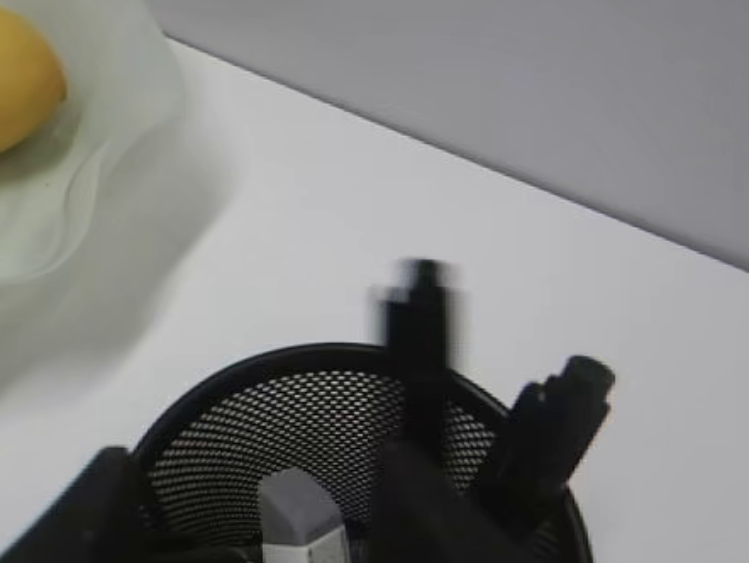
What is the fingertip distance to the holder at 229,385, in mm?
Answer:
45
